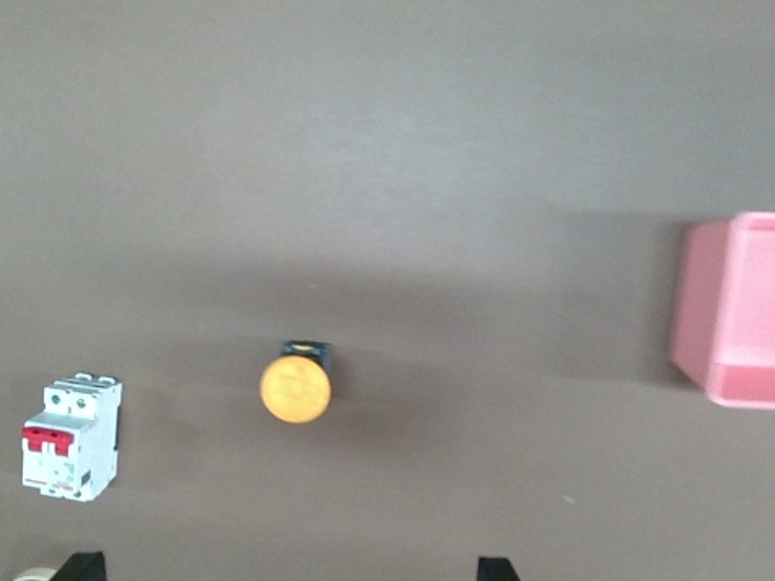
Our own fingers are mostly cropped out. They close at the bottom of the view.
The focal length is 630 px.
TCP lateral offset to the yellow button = 14 millimeters left
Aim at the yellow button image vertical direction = Up
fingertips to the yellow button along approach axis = 205 millimeters
